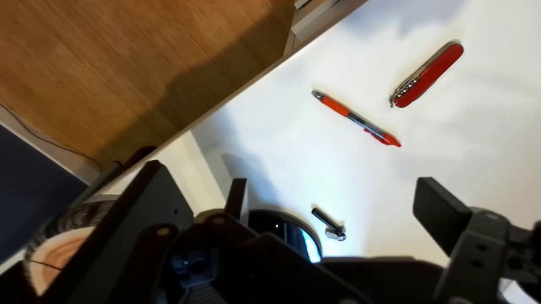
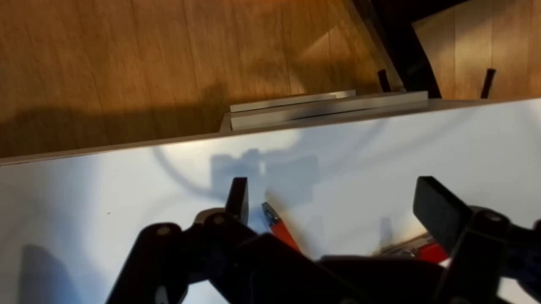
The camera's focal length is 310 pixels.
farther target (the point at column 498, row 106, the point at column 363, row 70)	point at column 363, row 70
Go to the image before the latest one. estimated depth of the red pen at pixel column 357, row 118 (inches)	16
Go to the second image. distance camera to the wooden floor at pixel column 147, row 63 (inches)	36
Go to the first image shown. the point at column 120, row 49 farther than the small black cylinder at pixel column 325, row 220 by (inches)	27
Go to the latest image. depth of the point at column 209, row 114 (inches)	38
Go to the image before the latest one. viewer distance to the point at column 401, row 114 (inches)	16
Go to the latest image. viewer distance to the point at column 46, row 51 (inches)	35
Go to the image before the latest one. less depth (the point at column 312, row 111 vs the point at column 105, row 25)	point at column 312, row 111
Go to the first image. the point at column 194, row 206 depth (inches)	20
